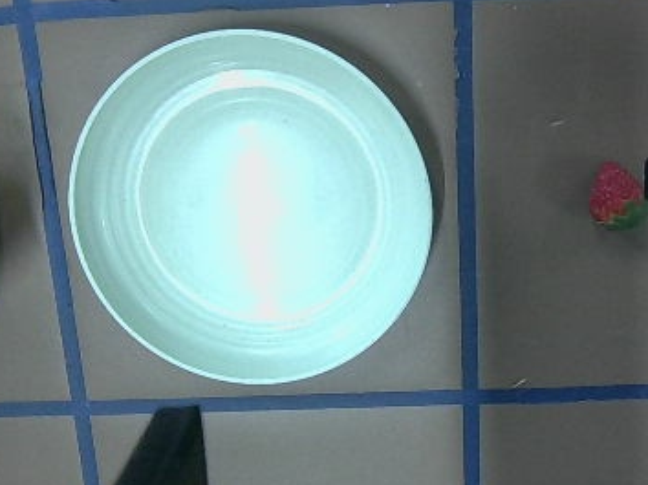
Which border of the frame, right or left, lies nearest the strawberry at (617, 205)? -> Right
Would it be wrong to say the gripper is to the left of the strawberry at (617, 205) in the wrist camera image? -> No
